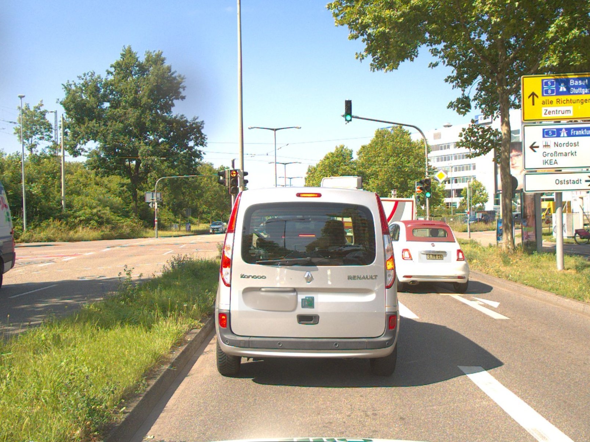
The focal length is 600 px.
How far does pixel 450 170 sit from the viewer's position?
2535 centimetres

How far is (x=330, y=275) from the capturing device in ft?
17.5

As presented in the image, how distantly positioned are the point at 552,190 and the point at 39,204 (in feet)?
135

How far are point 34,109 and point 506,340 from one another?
5570cm

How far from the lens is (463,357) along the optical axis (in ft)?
22.0

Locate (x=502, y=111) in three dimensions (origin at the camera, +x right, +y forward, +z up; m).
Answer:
(6.64, 19.04, 3.36)

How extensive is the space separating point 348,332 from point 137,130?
218 ft

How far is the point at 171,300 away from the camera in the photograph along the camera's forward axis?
8431 mm

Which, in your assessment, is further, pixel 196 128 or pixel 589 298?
pixel 196 128

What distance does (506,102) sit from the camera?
62.3 feet

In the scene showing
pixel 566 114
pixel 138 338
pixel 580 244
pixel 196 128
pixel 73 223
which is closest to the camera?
pixel 138 338

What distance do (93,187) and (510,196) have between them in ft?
179

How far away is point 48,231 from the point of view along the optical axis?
44.6 metres

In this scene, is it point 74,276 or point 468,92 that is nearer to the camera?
point 74,276

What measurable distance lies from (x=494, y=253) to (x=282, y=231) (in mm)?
14274

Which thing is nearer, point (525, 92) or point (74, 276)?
point (525, 92)

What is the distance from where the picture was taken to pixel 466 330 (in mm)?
8303

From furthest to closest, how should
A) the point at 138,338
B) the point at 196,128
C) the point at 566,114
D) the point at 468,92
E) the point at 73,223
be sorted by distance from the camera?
the point at 196,128 → the point at 73,223 → the point at 468,92 → the point at 566,114 → the point at 138,338

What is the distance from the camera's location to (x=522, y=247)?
1931 cm

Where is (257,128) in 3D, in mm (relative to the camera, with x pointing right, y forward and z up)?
(-3746, 59635, 8830)

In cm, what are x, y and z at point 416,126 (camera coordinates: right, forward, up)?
(521, 2553, 386)

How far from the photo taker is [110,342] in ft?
19.2

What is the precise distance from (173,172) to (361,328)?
64.5 meters
